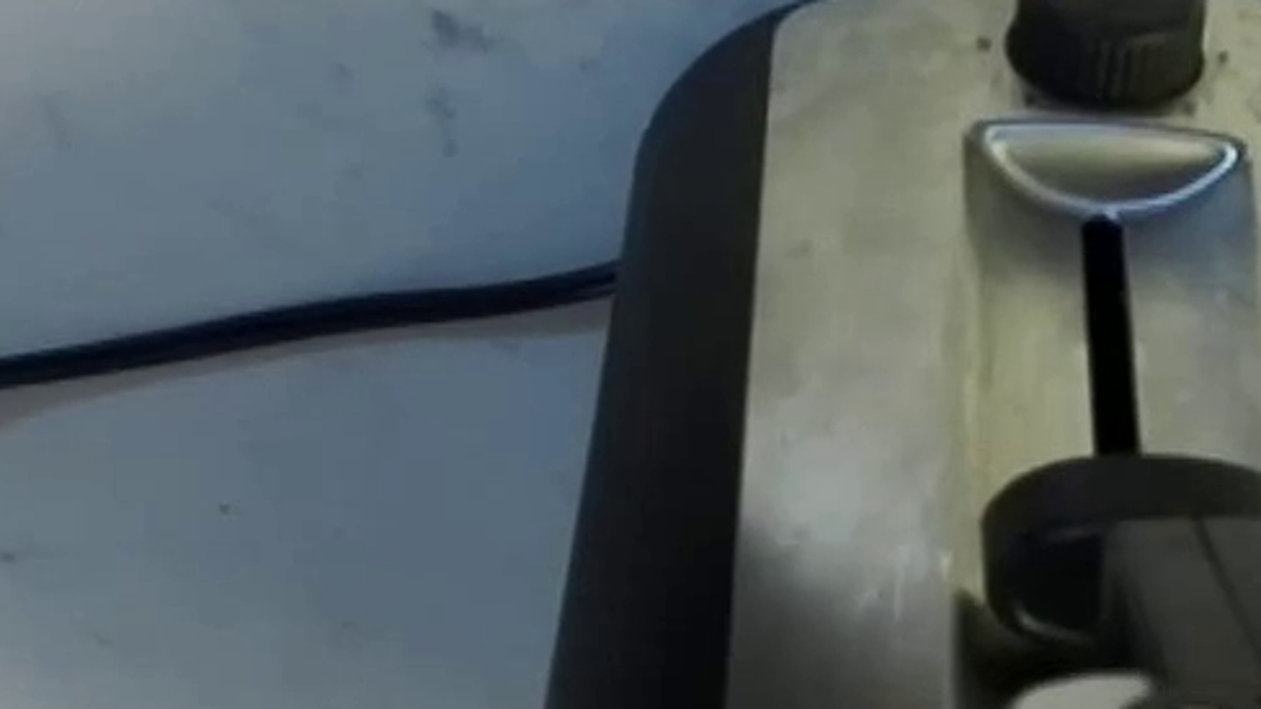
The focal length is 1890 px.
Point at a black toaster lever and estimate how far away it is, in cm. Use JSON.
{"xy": [1040, 542], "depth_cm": 20.2}
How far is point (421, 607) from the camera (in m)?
0.447
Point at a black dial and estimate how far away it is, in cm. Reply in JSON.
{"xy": [1107, 21], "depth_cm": 26.6}
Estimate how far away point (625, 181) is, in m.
0.352
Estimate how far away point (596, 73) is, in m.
0.335
